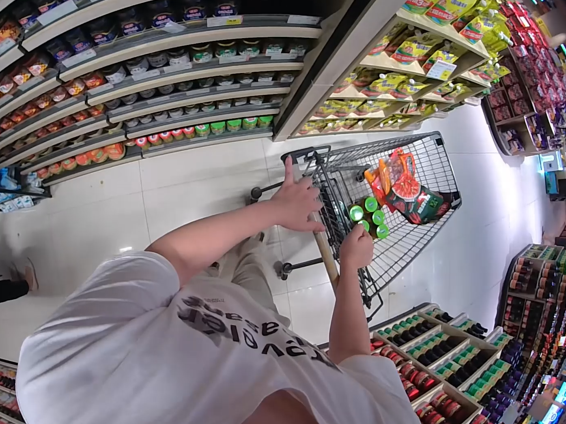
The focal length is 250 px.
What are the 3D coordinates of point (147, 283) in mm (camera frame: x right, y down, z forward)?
(-150, 80, 241)

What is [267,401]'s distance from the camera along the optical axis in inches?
7.06

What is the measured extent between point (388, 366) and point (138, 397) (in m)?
0.422

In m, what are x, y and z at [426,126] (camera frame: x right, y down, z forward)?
(1.091, -0.628, 1.562)

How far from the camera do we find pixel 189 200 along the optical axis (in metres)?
1.396

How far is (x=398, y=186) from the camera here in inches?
42.24

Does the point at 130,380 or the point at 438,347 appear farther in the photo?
the point at 438,347

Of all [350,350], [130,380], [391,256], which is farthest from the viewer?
[391,256]

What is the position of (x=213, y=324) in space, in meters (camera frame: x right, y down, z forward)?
(-0.074, 0.125, 0.249)

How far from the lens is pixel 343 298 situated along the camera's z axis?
0.549 m

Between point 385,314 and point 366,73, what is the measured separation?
156.3 cm

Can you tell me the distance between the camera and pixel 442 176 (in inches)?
39.25

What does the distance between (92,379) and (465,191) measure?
219.2cm

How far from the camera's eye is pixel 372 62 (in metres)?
0.698

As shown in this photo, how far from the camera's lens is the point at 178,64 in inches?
25.24

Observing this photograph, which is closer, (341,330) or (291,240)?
(341,330)

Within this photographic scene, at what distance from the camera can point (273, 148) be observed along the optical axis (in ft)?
5.074

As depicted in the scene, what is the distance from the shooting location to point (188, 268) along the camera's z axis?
366mm

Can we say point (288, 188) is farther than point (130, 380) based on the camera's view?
Yes

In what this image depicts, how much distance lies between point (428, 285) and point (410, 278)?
0.195 meters

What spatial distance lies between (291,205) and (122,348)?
1.425 feet

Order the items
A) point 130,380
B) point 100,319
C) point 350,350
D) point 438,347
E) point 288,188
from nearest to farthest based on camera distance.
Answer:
1. point 130,380
2. point 100,319
3. point 350,350
4. point 288,188
5. point 438,347

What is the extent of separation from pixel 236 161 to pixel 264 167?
17.6 cm
